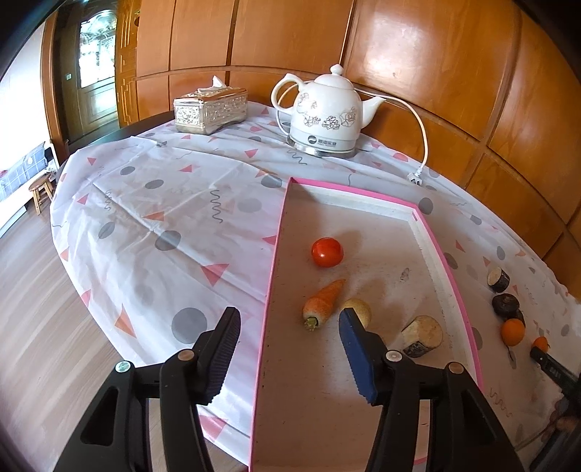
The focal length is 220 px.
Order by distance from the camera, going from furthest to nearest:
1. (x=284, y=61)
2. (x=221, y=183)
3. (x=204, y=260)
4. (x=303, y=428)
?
(x=284, y=61) → (x=221, y=183) → (x=204, y=260) → (x=303, y=428)

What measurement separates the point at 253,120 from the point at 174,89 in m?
0.530

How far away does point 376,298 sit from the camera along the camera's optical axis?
196 millimetres

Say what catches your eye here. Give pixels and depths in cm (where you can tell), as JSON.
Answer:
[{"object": "tomato", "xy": [326, 252], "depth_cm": 20.0}, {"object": "pink tray", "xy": [270, 275]}, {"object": "cut chunk", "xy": [423, 335], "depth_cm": 14.7}]

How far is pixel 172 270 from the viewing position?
7.40 inches

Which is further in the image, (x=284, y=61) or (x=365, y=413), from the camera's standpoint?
(x=284, y=61)

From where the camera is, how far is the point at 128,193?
26.3 centimetres

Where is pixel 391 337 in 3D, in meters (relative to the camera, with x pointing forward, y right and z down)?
(0.170, 0.089, 0.074)

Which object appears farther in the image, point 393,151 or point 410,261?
point 393,151

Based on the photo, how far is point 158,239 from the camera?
21.1 cm

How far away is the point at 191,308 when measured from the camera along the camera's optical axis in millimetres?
167

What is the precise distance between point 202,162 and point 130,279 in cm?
24.0

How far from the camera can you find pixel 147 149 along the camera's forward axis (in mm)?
372

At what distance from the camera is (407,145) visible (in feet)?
1.439

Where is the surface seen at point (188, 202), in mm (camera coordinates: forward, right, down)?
(261, -129, -64)

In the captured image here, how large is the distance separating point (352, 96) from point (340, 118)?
60 millimetres

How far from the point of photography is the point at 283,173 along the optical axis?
33.0cm

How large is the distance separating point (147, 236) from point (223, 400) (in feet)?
0.605
